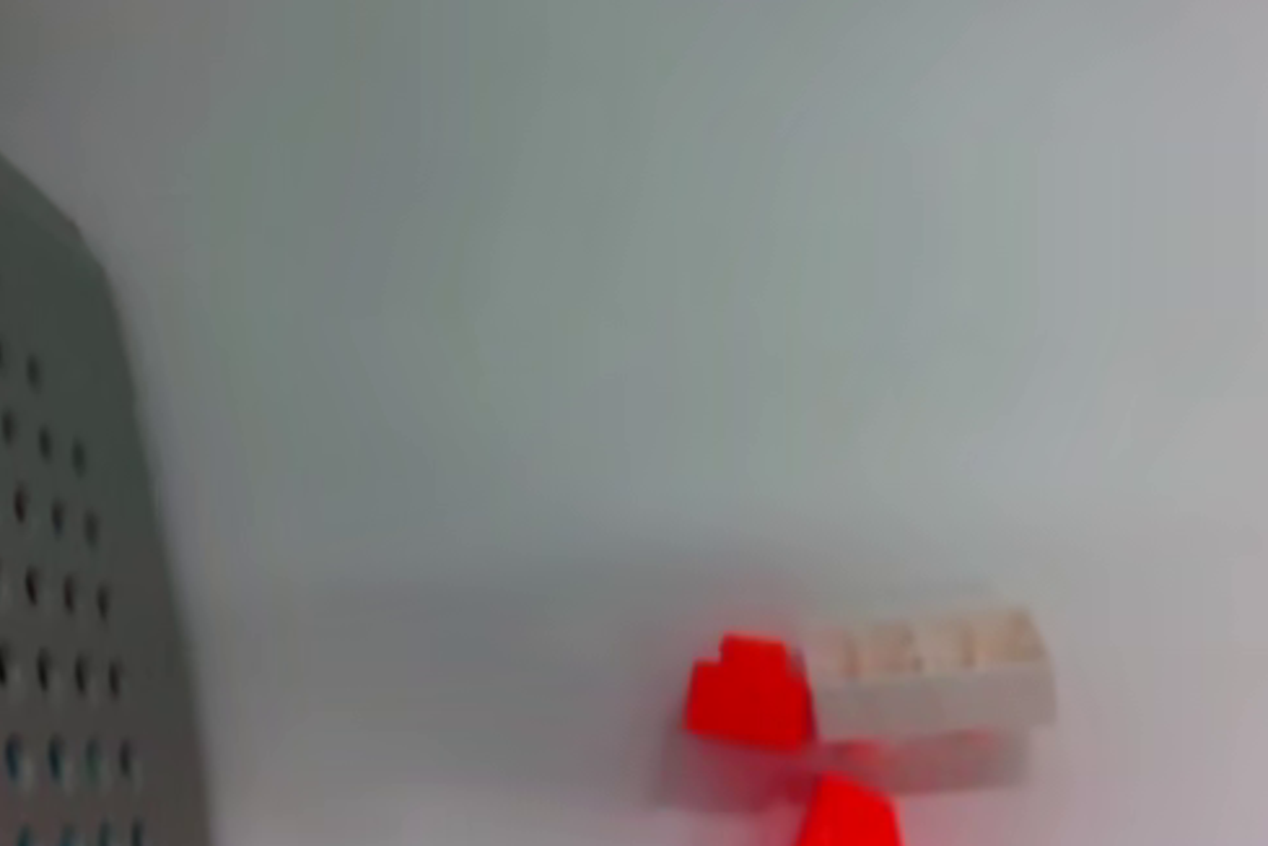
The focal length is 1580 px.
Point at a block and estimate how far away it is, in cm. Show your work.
Pixel: (971, 668)
Opposite edges: (810, 685), (1050, 666)
Size in pixels = sqrt((1050 - 810)^2 + (685 - 666)^2) = 241 px
True size: about 3.0 cm
Distance from the camera = focal length * true size / size in pixels = 1580 * 3.0 / 241 = 19.7 cm
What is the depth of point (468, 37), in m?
0.262
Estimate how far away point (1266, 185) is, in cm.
23.0
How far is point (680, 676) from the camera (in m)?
0.227
